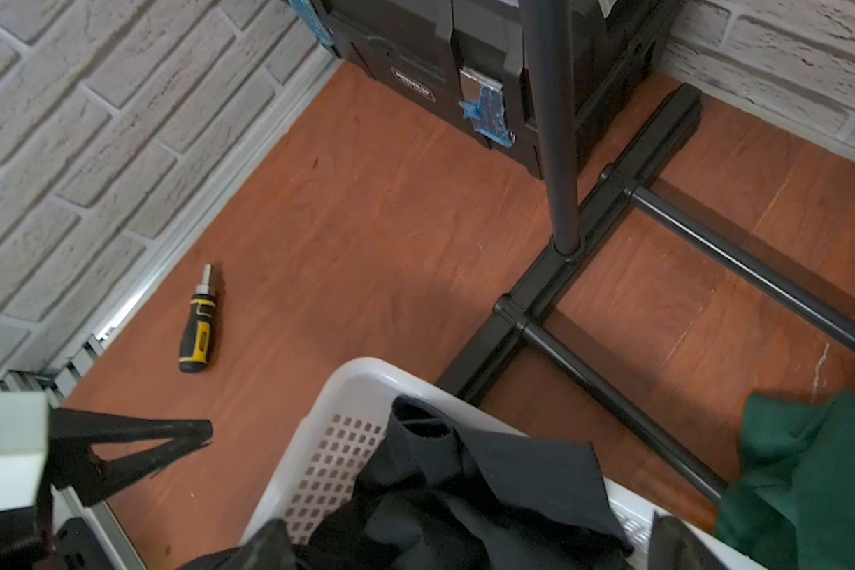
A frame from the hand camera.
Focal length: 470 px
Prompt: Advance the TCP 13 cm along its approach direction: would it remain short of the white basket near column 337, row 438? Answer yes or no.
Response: yes

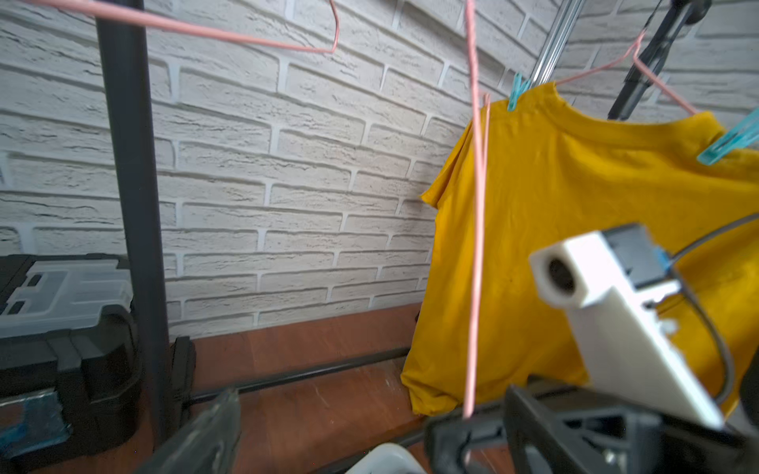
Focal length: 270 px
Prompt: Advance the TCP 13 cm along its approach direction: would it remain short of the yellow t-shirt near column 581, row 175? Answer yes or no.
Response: yes

